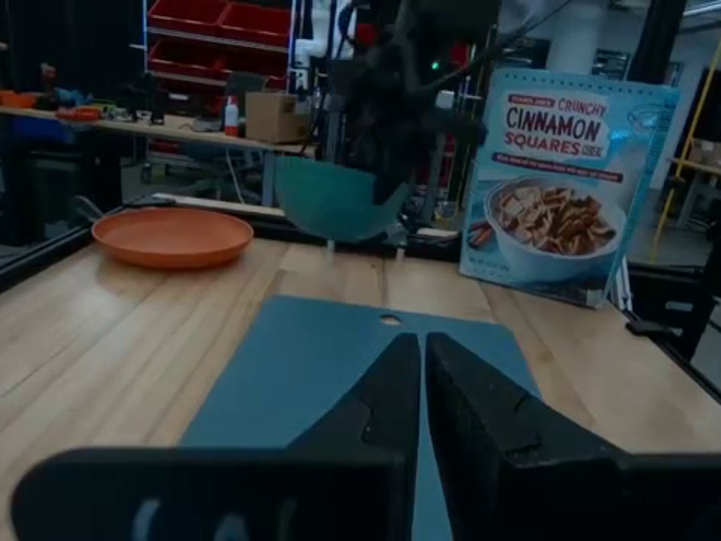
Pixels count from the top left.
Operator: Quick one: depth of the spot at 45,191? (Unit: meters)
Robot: Approx. 2.80 meters.
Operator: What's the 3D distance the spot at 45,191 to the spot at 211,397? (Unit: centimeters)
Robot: Approx. 298 centimeters.
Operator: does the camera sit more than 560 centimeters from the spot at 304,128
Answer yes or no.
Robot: No.
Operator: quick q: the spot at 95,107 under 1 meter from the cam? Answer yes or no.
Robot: No.
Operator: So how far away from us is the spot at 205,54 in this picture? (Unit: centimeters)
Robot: Approx. 399 centimeters.
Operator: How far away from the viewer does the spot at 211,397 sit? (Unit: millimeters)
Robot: Approx. 383 millimeters.
